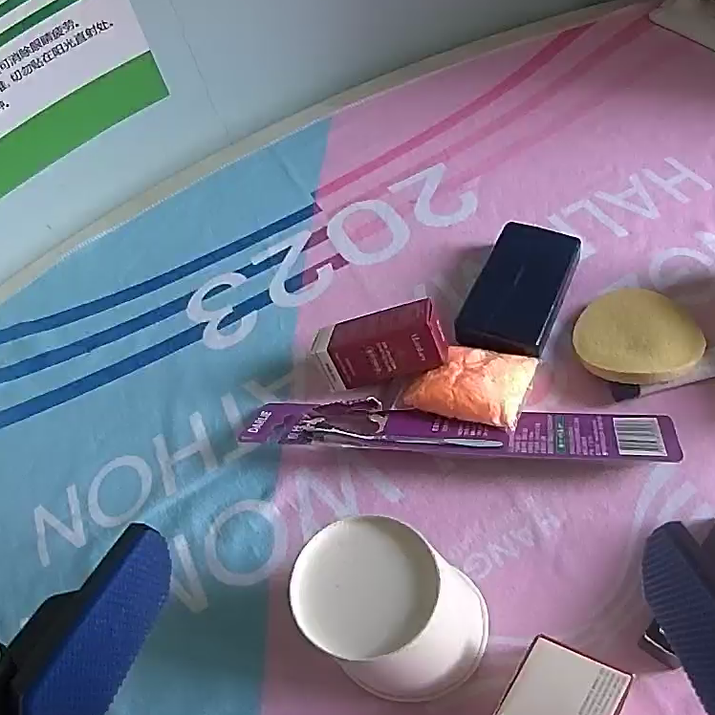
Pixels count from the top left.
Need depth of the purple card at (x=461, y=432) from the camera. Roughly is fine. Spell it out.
Twelve inches
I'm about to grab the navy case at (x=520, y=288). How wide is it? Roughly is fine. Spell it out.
Two inches
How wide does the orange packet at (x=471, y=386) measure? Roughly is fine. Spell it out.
Two inches
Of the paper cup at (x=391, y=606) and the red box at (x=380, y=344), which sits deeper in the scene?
The red box
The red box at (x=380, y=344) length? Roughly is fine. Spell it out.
Three inches
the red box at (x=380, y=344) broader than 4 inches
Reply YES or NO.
NO
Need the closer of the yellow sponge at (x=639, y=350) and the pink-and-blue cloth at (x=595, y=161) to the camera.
The yellow sponge
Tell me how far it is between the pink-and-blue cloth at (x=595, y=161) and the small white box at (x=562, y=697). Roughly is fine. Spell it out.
Fifteen inches
